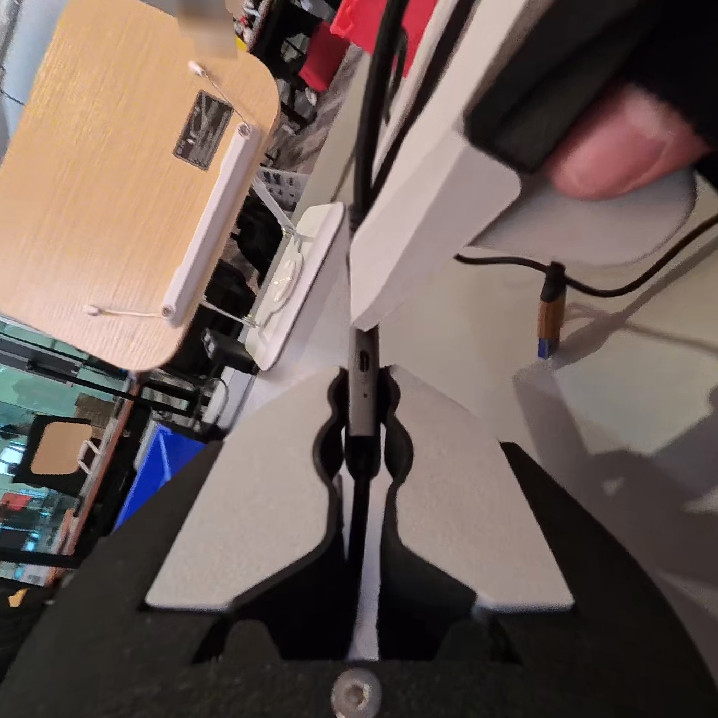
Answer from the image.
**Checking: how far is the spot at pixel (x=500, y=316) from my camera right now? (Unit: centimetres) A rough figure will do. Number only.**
24

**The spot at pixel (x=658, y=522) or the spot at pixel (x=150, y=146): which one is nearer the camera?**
spot at pixel (x=658, y=522)

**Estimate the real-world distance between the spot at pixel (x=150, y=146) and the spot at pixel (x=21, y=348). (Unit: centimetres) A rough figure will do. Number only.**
167

